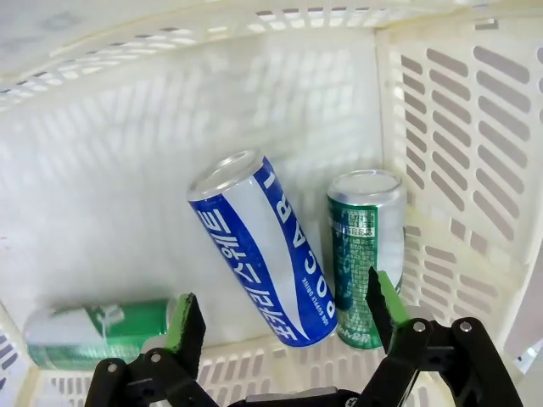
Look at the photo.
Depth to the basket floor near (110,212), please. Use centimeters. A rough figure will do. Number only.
19
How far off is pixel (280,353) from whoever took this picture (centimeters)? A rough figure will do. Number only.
24
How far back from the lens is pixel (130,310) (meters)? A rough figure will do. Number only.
0.21
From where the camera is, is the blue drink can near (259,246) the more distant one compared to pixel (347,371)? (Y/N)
N.
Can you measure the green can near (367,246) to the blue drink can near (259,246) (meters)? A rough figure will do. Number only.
0.07
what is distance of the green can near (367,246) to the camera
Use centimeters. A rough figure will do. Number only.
18
